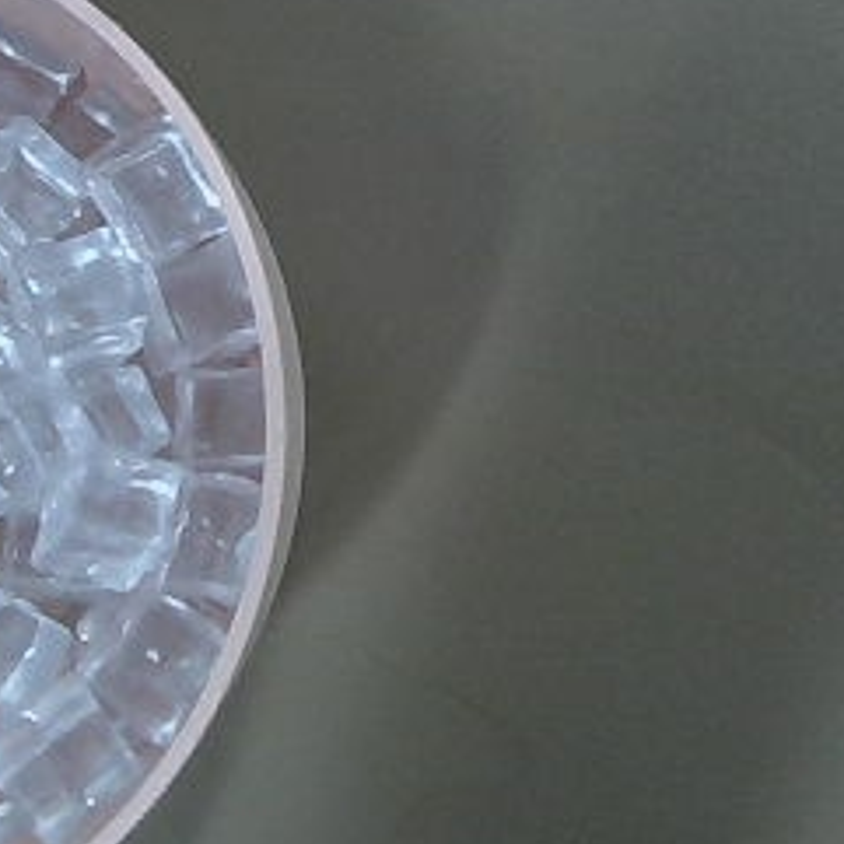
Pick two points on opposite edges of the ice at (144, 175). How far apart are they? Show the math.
Physical span ≈ 2.4 cm
Edge pixels: (123, 138), (183, 245)
Span in the image = √((183 − 123)² + (245 − 138)²) = 123 px
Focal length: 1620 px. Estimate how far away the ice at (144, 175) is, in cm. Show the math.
Distance = focal length × physical span ÷ span in the image = 1620 × 2.4 ÷ 123 = 31.6 cm
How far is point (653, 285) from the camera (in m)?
0.362
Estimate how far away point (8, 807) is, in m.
0.326
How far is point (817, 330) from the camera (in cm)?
35.2
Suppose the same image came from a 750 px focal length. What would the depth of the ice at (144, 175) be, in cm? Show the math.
Distance = focal length × physical span ÷ span in the image = 750 × 2.4 ÷ 123 = 14.6 cm
